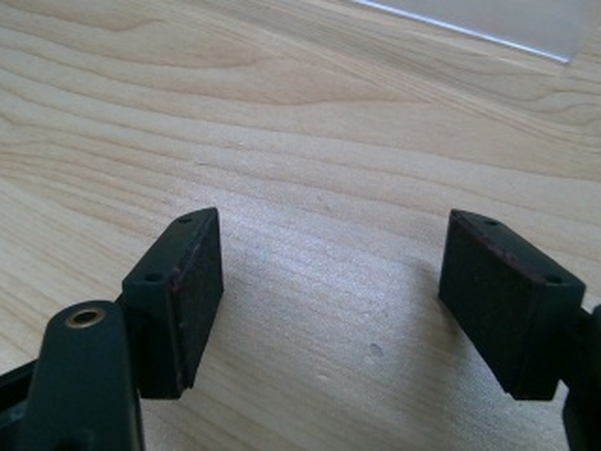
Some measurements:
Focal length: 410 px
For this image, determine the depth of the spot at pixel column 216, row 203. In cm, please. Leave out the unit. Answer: 11.9
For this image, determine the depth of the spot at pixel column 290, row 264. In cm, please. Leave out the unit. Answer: 11.0
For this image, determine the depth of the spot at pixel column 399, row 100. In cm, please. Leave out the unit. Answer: 14.0
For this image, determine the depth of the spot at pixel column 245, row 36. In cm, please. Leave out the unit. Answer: 15.7
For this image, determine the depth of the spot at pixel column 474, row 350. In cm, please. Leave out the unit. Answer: 9.9
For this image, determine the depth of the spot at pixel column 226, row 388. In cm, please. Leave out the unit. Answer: 9.4
